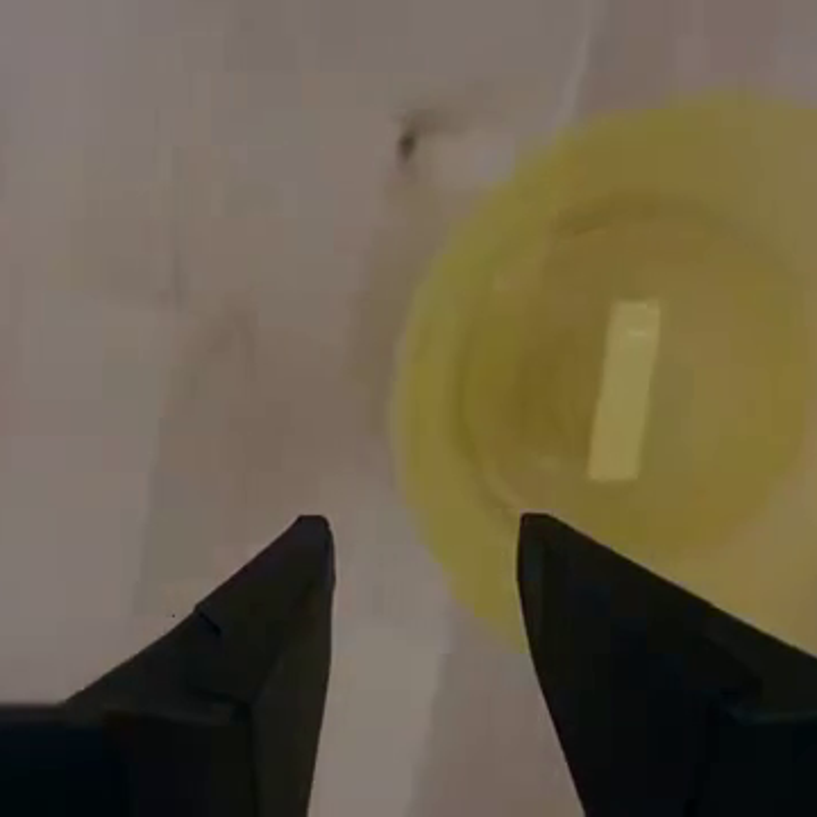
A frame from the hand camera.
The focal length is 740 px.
The translucent yellow plastic bowl at (709, 373) is at a depth of 18.5 cm.
Centering the claw on the translucent yellow plastic bowl at (709, 373) means moving it 7.7 cm right and 0.2 cm up.
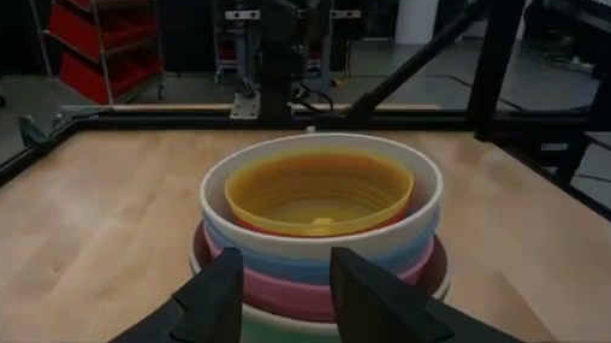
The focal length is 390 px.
The yellow bowl at (319, 191) is at a depth of 30.5 cm.
